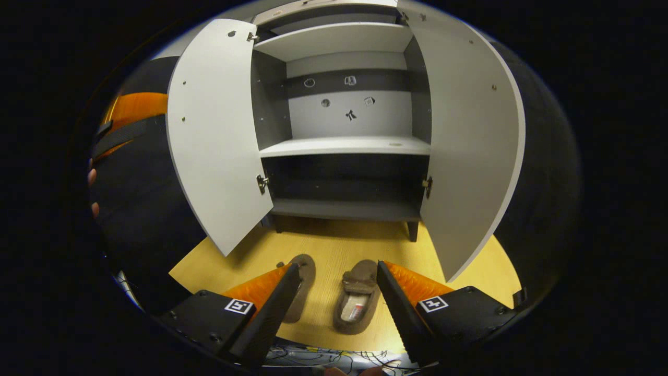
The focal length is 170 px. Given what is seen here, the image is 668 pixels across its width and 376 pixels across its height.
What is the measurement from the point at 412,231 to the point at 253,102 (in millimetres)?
650

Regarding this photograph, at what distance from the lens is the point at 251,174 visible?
40.5 cm

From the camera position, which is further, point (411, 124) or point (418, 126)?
point (411, 124)

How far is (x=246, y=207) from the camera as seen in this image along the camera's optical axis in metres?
0.38

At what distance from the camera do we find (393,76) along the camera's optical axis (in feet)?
1.57

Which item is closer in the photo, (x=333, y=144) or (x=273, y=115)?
(x=333, y=144)

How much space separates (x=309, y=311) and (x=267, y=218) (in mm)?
407

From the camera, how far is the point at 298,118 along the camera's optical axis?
0.64 m

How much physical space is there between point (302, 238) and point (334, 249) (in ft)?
0.41

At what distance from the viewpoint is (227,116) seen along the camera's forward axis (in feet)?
0.92

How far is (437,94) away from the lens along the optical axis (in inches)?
9.78

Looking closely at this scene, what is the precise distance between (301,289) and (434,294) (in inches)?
12.32

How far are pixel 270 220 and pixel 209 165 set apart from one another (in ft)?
1.24

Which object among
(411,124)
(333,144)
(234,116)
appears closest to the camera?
(234,116)

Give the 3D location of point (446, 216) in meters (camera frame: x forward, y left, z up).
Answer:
(0.274, -0.219, -0.055)

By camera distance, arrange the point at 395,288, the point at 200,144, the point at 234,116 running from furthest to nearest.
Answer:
the point at 234,116 > the point at 200,144 > the point at 395,288

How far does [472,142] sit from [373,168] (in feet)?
1.71

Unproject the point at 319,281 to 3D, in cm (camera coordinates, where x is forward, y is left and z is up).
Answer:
(37.6, 3.9, -26.2)

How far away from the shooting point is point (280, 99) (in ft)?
1.74

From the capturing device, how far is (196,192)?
22.7 cm

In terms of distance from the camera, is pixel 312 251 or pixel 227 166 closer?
pixel 227 166

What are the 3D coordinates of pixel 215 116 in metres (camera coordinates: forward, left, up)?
(0.246, 0.246, 0.177)

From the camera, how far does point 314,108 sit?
0.61 metres
